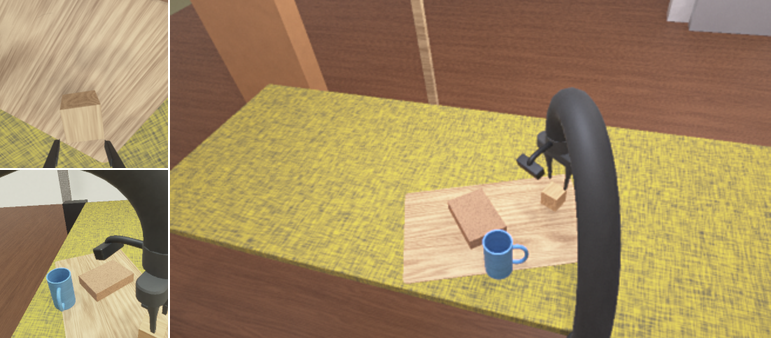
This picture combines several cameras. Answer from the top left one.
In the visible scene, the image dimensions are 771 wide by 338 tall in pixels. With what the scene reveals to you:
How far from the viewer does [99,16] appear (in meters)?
0.185

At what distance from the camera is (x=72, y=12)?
0.180 meters

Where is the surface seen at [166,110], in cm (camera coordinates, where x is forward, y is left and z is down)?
(23.6, -12.6, 4.1)

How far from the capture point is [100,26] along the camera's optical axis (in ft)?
0.617

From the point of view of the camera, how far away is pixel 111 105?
0.224 metres

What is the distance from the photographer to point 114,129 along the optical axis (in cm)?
23.7

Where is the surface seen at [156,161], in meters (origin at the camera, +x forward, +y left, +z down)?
(0.266, -0.127, 0.137)

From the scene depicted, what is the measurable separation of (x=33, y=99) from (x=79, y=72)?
0.078 metres

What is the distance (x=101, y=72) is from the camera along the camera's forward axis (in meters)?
0.207

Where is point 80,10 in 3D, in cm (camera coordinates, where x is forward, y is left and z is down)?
(18.1, 0.4, -9.1)

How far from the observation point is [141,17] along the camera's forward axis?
18.9 cm

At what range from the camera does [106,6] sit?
18.2 centimetres

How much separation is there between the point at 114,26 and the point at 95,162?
0.223m

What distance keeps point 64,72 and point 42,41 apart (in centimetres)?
5.0

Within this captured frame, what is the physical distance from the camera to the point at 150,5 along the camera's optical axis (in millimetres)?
186
